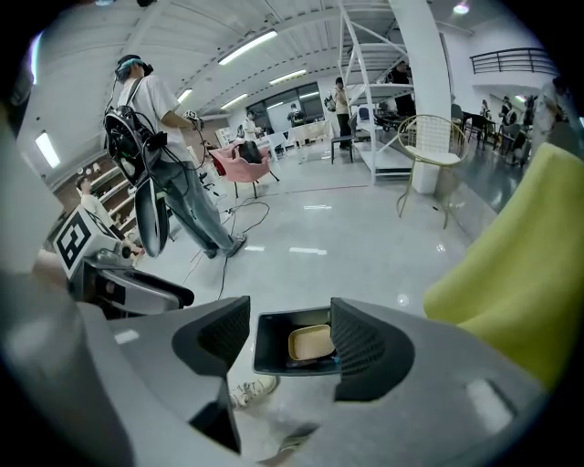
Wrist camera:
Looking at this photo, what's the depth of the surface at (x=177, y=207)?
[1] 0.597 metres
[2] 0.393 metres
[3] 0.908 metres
3
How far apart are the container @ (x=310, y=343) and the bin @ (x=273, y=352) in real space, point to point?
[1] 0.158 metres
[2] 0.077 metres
1
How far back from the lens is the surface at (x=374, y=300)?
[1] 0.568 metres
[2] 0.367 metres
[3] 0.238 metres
1
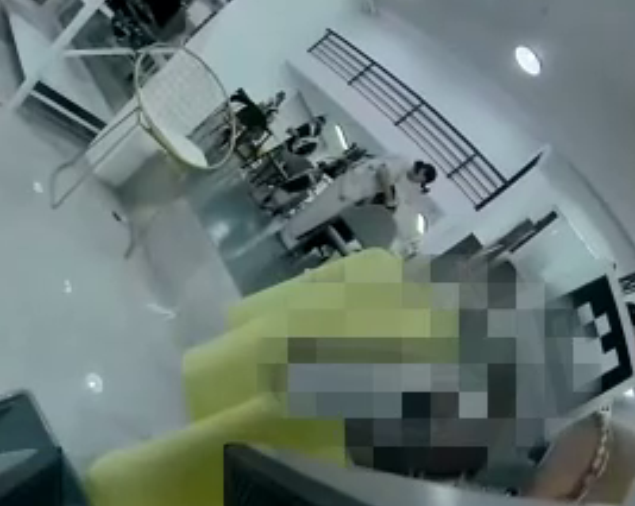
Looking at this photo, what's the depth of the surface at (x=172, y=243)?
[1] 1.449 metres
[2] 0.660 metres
1
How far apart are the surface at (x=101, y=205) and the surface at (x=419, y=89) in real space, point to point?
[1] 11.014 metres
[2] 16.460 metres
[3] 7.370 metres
3
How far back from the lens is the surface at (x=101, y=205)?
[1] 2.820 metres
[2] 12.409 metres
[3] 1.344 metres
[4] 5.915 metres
3
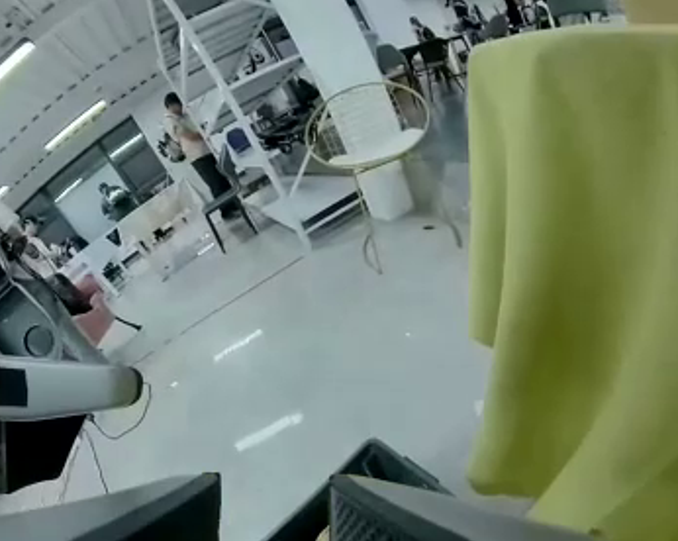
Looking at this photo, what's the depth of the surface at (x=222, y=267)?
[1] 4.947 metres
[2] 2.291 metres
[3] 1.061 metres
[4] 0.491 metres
2
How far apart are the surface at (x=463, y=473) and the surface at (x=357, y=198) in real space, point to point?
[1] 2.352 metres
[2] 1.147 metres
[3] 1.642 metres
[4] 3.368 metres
3
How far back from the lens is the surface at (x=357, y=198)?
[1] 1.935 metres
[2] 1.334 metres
1
